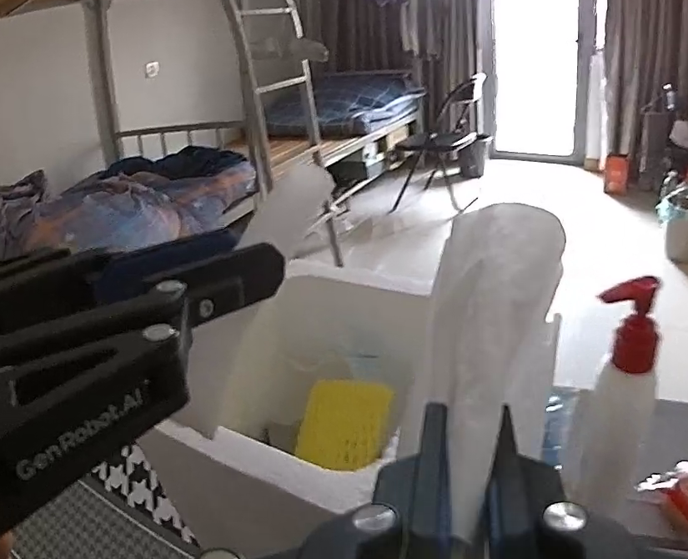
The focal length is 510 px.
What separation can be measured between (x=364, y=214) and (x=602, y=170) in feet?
5.437

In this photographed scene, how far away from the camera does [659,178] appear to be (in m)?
2.509

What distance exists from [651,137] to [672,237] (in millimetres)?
837

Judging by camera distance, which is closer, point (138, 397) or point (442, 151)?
point (138, 397)

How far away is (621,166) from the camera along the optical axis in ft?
8.730

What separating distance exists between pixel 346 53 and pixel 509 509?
12.652ft

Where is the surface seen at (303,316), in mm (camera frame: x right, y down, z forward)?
(-27, 24, 335)

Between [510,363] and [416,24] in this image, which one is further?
[416,24]

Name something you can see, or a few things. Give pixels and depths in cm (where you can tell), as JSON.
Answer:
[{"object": "white foam box", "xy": [263, 453], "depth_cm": 19.3}, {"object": "curtained glass door", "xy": [540, 27]}, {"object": "yellow sponge", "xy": [342, 419], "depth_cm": 30.2}, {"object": "white pump bottle", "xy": [620, 387], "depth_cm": 22.7}, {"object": "white plastic bag", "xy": [492, 319], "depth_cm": 11.6}]

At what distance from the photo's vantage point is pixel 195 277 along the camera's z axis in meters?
0.152

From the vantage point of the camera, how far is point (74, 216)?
121.8 centimetres

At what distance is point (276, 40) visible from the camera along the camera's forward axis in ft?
6.069

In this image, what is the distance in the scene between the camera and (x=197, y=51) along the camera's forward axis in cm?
268.0

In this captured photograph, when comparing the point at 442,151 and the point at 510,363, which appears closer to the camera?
the point at 510,363

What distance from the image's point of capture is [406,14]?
2.847 meters

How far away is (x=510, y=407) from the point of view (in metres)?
0.102

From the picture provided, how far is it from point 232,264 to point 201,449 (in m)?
0.084

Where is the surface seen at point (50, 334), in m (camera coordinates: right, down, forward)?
(-0.068, 0.012, 0.103)
